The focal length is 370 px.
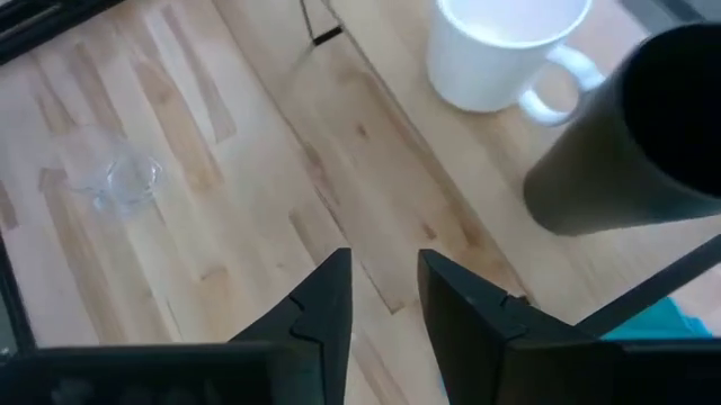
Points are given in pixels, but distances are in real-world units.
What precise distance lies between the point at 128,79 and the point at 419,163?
1.346ft

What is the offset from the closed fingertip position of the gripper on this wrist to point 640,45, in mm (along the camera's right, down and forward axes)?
(101, -81, 36)

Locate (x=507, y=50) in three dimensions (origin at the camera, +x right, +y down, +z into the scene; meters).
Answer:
(0.080, -0.083, 0.199)

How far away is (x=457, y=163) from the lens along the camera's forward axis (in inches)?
10.78

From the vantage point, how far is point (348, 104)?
0.459 meters

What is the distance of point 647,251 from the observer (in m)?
0.247

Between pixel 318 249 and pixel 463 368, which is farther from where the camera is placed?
pixel 318 249

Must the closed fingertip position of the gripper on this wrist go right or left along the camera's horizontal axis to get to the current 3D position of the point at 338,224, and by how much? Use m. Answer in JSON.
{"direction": "left", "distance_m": 0.036}

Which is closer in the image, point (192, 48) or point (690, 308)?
point (690, 308)

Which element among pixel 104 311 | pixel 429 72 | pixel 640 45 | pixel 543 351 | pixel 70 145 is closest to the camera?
pixel 543 351

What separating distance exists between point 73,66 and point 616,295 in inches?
26.82

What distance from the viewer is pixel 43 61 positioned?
1.696 ft

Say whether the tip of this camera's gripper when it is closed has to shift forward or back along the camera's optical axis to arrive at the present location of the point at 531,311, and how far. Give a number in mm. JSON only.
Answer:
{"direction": "back", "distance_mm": 39}

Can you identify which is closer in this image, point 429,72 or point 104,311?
point 429,72

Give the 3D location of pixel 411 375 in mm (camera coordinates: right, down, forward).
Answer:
(53, 178, 374)

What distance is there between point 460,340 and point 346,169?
36.7cm

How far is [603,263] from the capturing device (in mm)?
247

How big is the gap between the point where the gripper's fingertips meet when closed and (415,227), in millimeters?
308

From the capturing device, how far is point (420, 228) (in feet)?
1.351

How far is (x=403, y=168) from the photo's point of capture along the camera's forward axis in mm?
432

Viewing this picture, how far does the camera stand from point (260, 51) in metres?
0.490

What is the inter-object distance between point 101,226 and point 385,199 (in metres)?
0.348

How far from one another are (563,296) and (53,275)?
1.768 feet

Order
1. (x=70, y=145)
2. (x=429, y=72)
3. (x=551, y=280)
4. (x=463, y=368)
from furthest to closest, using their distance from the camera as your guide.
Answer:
(x=70, y=145) → (x=429, y=72) → (x=551, y=280) → (x=463, y=368)

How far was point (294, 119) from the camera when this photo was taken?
46.0 cm

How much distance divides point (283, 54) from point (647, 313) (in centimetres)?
50.6

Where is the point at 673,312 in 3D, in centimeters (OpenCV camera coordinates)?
(30.3, 10.7, 35.2)
